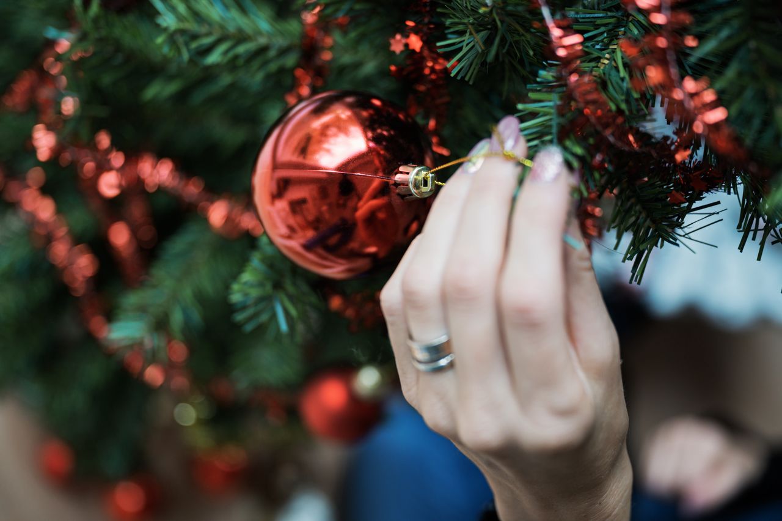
Camera distance of the gold string seen at column 486, row 154?
(A) 0.385 m
(B) 0.260 m
B
Depth to the silver ring seen at column 431, row 353, please.
(A) 0.259 m
(B) 0.486 m
(C) 0.138 m
A
If I'm looking through this camera, how far away is the spot at pixel column 673, row 227?
(A) 0.276 m
(B) 1.088 m
(C) 0.548 m
A
